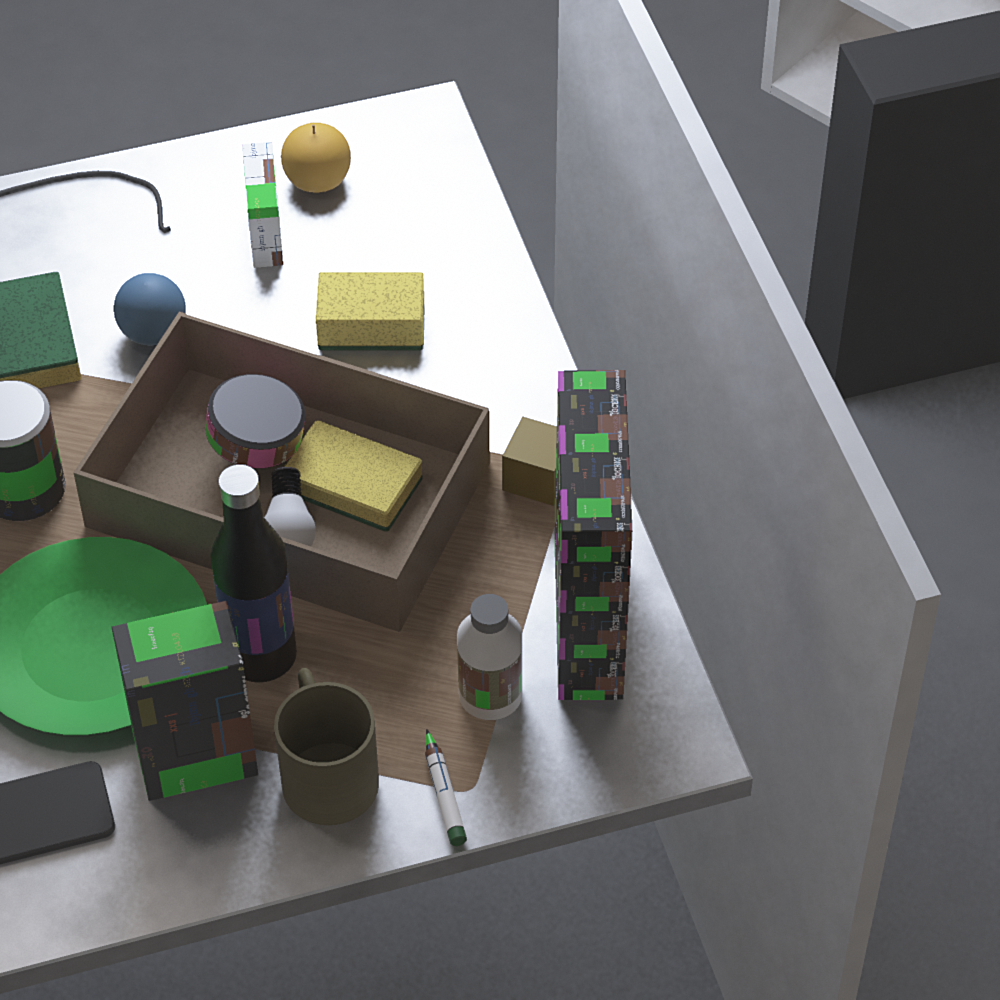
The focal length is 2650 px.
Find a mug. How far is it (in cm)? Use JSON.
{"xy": [326, 751], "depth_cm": 216.0}
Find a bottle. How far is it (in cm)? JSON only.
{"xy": [490, 659], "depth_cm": 211.8}
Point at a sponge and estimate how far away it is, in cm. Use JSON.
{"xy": [355, 475], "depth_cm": 230.7}
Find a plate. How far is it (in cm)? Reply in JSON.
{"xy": [74, 629], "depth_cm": 223.8}
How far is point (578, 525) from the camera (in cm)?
202.0
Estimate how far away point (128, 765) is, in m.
2.158
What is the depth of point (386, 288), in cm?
243.1
